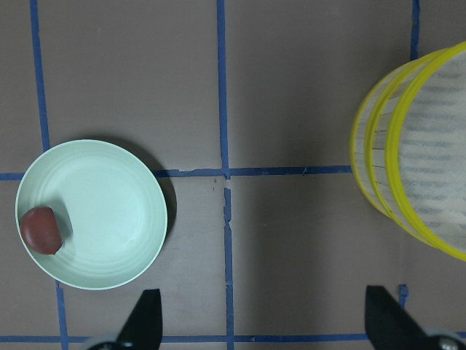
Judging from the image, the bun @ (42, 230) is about 63mm long.
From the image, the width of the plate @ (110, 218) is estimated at 200mm.
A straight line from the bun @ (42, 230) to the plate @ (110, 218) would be 82mm long.
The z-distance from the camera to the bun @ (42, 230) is 430mm.
